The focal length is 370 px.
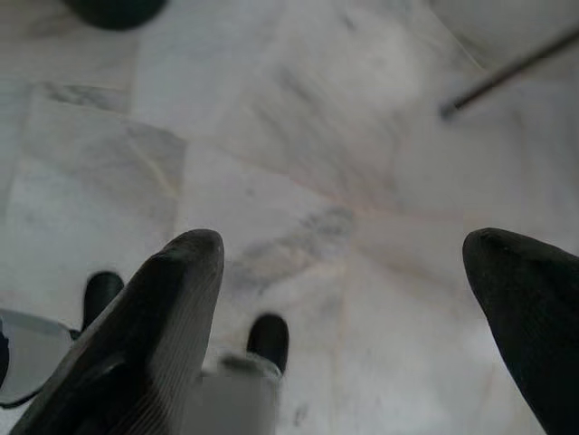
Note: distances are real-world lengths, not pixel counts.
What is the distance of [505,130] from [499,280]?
2.859 feet

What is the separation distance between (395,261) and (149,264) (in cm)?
63.0

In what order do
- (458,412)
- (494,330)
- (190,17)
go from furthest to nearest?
(190,17), (458,412), (494,330)

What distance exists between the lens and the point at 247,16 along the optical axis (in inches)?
29.29

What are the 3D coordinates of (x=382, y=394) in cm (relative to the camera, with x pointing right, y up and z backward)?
(16.6, -31.5, -63.6)

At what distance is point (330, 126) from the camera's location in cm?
68.8

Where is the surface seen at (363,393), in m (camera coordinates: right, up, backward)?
(0.133, -0.313, -0.636)

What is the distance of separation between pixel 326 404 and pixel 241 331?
19.3 centimetres

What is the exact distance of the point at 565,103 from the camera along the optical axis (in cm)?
86.2

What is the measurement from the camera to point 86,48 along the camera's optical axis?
2.695ft

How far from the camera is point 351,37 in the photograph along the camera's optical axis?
0.72 meters

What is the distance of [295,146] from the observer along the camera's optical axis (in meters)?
0.68

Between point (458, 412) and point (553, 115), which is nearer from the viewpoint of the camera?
point (458, 412)

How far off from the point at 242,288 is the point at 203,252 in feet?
1.93

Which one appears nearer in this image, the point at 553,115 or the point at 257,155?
the point at 257,155

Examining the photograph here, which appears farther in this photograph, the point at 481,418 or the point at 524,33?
the point at 524,33

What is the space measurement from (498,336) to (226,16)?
81.5 centimetres

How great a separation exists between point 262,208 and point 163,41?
0.43m

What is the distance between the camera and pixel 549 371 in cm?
6.8

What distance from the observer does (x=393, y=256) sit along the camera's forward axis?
25.94 inches

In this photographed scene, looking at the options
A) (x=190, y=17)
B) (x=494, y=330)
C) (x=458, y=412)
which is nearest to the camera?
(x=494, y=330)

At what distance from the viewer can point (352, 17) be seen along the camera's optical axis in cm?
73.2

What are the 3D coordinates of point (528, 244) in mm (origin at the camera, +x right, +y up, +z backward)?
(53, -7, -80)
